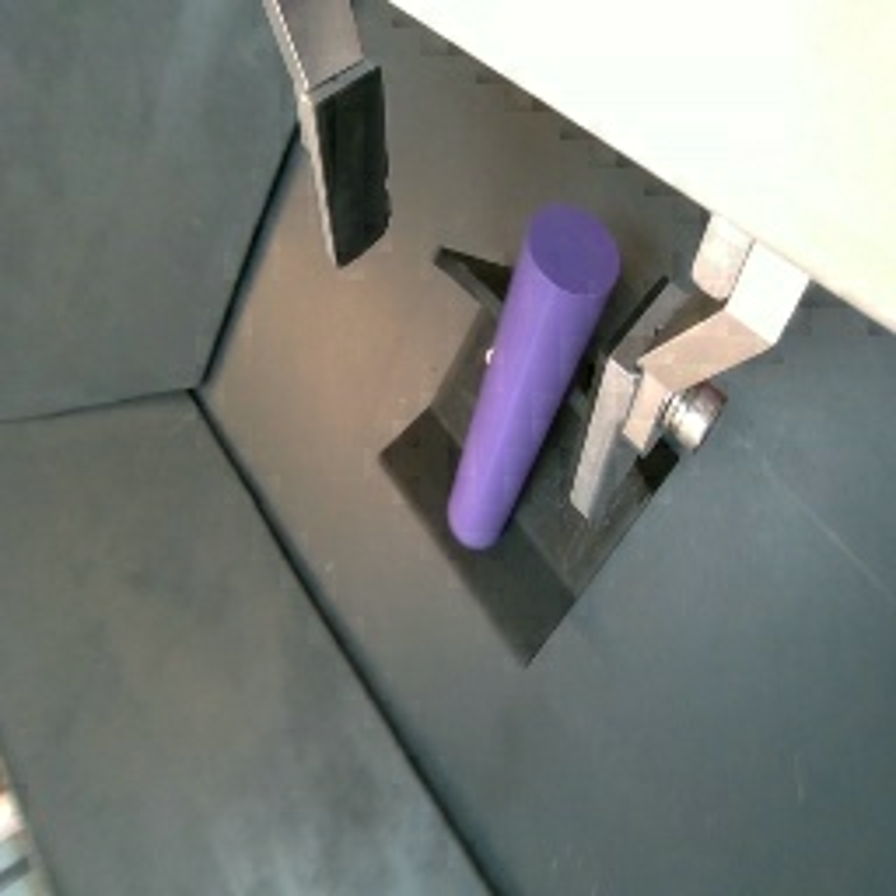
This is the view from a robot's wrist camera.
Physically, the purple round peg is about 0.146 metres in length.
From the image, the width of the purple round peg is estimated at 0.029 metres.
